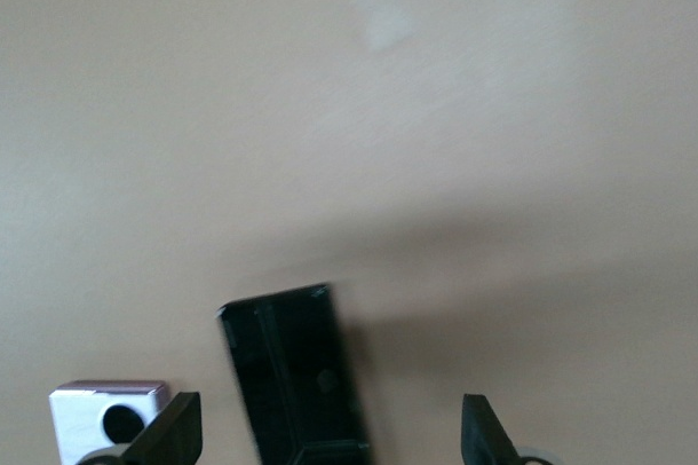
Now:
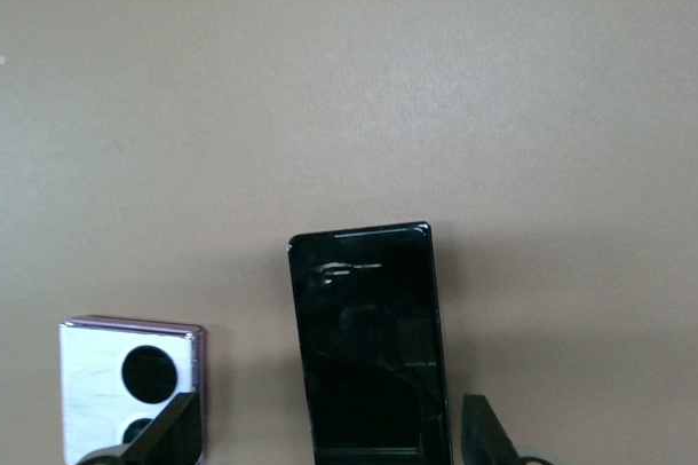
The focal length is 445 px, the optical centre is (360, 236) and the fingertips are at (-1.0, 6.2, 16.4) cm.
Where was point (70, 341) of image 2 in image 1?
[59, 407]
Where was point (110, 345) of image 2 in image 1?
[90, 407]
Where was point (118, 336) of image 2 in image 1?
[96, 399]
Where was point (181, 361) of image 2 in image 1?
[147, 414]
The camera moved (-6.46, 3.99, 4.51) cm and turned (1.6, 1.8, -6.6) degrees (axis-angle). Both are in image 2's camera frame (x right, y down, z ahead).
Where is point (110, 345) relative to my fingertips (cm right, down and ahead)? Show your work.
In image 1: (90, 407)
Lens distortion: small
Without the rotation = (90, 407) rotated by (-1.6, -1.8, 6.6) degrees = (48, 391)
Disparity in x = 48 - 110 = -62 px
Pixels from centre = 48 - 360 = -312 px
Depth = (focal length · move right - pixels from centre · move ahead) / disparity = (445 · (-6.46) - (-312) · 4.51) / (-62) = (-2874.7 - (-1407.12)) / (-62) = -1467.58 / (-62) = 23.7 cm
Right of the camera ≈ -13.5 cm
Down from the camera ≈ 5.8 cm
Offset = (right, down, depth) - fingertips = (-13.5, 5.8, 23.7) - (-1.0, 6.2, 16.4) = (-12.5, -0.4, 7.3) cm
Between the fingers? no
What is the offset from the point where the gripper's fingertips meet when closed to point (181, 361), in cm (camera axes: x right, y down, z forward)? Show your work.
In image 1: (147, 414)
Lens distortion: small
Without the rotation = (147, 414) rotated by (-1.6, -1.8, 6.6) degrees = (107, 404)
Disparity in x = 107 - 181 = -74 px
Pixels from centre = 107 - 360 = -253 px
Depth = (focal length · move right - pixels from centre · move ahead) / disparity = (445 · (-6.46) - (-253) · 4.51) / (-74) = (-2874.7 - (-1141.03)) / (-74) = -1733.67 / (-74) = 23.4 cm
Right of the camera = (x - centre x) · depth / focal length = (181 - 360) · 23.4 / 445 = -9.4 cm
Down from the camera = (y - centre y) · depth / focal length = (361 - 236) · 23.4 / 445 = 6.6 cm
Offset = (right, down, depth) - fingertips = (-9.4, 6.6, 23.4) - (-1.0, 6.2, 16.4) = (-8.4, 0.4, 7.0) cm
Between the fingers? no
